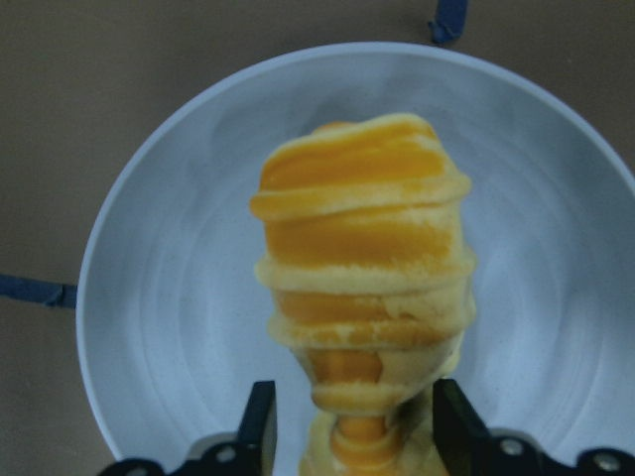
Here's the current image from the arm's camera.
closest to lens, the point at (x=394, y=77) or the point at (x=565, y=342):
the point at (x=394, y=77)
distance from camera to the point at (x=72, y=419):
7.8 in
the point at (x=420, y=99) depth (from camera):
6.0 in
